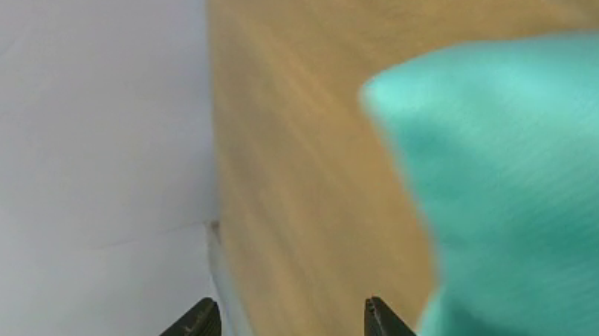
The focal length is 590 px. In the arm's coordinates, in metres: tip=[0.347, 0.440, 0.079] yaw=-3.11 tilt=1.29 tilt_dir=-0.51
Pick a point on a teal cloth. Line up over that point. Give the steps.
Teal cloth: pixel (595, 174)
Where the gripper would land: (484, 277)
Error right in the image ≈ 0.064 m
Error up in the image ≈ 0.048 m
Image right, in the arm's axes = (cos(yaw), sin(yaw)) = (cos(-3.11), sin(-3.11)) = (-1.000, -0.032)
Image up, in the arm's axes = (-sin(yaw), cos(yaw)) = (0.032, -1.000)
Move = error right × image right + error up × image up = 0.064 × (-1.000, -0.032) + 0.048 × (0.032, -1.000) = (-0.062, -0.050) m
New position = tip + move = (0.347, 0.440) + (-0.062, -0.050) = (0.285, 0.390) m
Length of the move = √((-0.062)² + (-0.050)²) = 0.080 m
Already lined up (within 0.02 m)? 0.080 ≥ 0.02, so no
